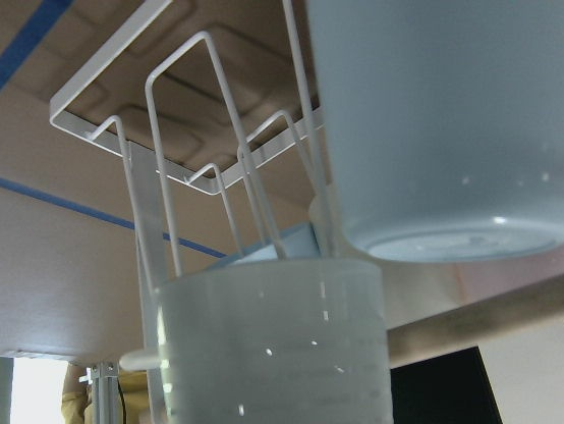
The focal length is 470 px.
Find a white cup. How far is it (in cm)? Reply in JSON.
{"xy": [275, 362], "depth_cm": 10.7}
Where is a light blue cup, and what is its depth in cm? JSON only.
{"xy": [444, 96], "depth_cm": 9.5}
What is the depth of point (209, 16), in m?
0.229
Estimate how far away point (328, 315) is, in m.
0.111
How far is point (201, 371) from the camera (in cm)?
11.4
